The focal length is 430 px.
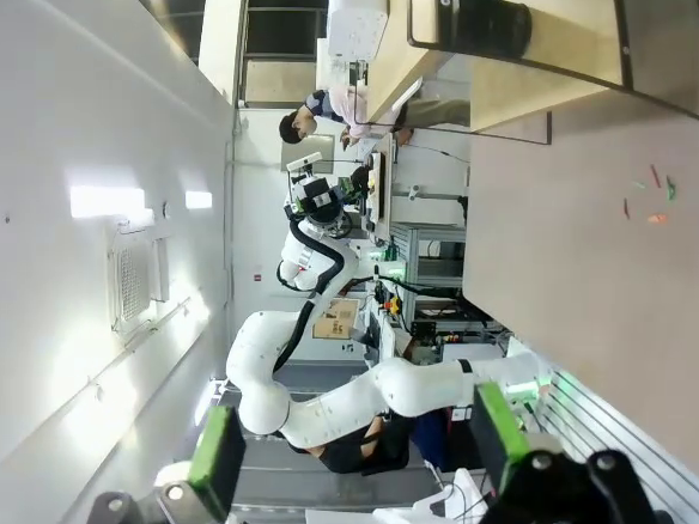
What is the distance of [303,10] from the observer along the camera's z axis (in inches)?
215.85

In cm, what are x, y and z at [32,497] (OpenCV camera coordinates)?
(-158.8, 117.3, 149.5)

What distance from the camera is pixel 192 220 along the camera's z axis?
4.282 m

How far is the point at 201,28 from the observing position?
5.078 meters

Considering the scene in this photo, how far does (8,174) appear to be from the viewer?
1.498 m

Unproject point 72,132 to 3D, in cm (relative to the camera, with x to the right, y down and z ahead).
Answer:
(-154.8, -73.8, 198.6)

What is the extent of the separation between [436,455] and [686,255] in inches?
86.82

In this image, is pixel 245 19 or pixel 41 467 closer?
pixel 41 467

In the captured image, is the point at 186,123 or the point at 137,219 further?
the point at 186,123

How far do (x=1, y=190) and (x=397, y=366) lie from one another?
1.824 m

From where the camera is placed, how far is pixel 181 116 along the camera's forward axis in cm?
370.6

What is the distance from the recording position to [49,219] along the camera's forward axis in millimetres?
1862

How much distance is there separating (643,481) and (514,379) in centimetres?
43.0

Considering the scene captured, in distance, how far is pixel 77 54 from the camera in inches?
74.04

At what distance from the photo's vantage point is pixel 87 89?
207.1 centimetres

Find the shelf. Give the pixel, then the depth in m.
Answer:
(558, 29), 0.388 m

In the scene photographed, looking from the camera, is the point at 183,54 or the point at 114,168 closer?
the point at 114,168

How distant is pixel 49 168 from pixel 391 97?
6.948 feet
